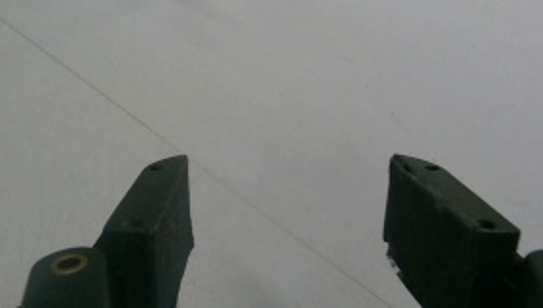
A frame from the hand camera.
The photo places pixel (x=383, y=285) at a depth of 0.16 m.
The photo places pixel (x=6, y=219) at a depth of 0.16 m.
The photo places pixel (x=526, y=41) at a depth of 0.26 m.
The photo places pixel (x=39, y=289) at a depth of 0.06 m.
